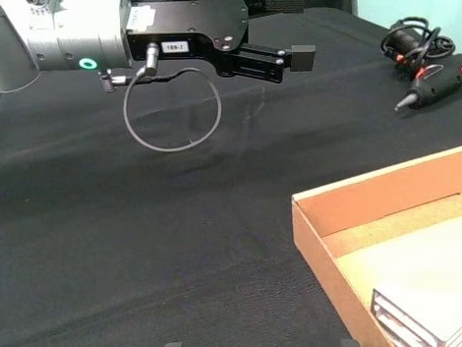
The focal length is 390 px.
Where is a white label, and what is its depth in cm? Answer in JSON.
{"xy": [142, 15], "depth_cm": 31.0}
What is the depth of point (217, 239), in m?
0.285
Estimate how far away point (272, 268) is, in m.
0.257
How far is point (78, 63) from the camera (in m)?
0.316
